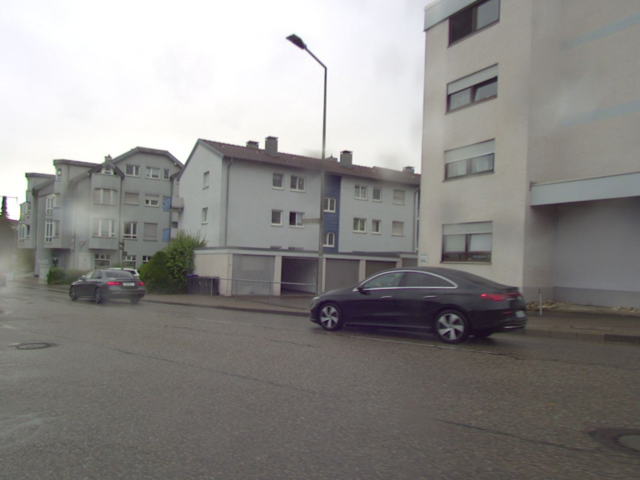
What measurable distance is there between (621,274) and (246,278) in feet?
49.6

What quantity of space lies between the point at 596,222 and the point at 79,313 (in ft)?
58.0

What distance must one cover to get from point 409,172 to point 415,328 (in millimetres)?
41949

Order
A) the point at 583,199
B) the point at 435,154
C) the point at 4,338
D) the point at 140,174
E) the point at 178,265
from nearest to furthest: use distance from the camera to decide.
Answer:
the point at 4,338
the point at 583,199
the point at 435,154
the point at 178,265
the point at 140,174

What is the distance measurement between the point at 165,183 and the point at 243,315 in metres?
35.6

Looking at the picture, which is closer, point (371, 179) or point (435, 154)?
point (435, 154)

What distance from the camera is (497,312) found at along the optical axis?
8.80m

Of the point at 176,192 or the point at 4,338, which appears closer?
the point at 4,338

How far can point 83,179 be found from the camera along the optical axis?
140 feet

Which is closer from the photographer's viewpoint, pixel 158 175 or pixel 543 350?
pixel 543 350

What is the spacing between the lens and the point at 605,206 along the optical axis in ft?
54.8

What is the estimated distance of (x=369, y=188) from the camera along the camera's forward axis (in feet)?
128

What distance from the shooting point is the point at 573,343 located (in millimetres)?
7930

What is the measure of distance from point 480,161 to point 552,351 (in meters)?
12.2

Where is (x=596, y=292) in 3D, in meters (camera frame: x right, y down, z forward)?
(9.18, 1.73, 16.71)

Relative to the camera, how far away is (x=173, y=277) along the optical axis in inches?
1069

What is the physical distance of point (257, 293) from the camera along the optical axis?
928 inches

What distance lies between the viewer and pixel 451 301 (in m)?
9.02

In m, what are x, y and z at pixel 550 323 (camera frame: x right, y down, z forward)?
(3.77, 1.35, 8.15)

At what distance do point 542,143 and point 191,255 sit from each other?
18.7 m

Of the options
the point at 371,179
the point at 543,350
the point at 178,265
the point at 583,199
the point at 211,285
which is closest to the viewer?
the point at 543,350

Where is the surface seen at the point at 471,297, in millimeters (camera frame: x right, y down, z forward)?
(2735, 1026, 8876)

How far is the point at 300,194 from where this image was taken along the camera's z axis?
3536 centimetres
